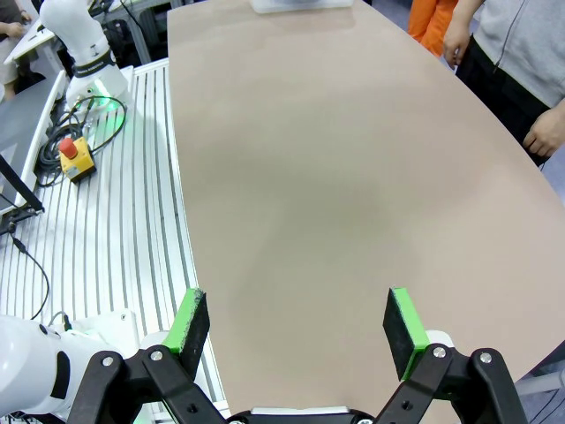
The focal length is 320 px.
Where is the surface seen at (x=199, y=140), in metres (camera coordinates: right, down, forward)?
(-0.135, -0.130, 0.496)

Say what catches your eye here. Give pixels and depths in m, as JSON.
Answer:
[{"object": "red emergency button", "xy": [70, 150], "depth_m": 0.602}]

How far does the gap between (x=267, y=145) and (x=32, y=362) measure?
43.4 cm

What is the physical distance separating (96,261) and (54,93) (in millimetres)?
678

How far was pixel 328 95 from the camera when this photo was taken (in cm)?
54.2

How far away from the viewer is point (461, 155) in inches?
18.21

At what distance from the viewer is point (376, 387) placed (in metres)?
0.300

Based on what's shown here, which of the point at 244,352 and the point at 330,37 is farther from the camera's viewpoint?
the point at 330,37

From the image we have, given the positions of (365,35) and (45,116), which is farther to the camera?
(45,116)

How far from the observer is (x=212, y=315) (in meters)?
0.350

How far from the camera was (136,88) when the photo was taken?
2.806 ft

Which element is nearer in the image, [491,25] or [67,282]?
[67,282]

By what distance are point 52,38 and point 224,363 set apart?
88.06 inches

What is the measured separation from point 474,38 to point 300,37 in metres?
0.504

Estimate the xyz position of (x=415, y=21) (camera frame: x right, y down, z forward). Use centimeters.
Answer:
(82.9, -124.3, 160.7)

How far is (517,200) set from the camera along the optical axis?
0.414 metres

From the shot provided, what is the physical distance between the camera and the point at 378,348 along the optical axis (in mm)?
322

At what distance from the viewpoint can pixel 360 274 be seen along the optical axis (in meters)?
0.369
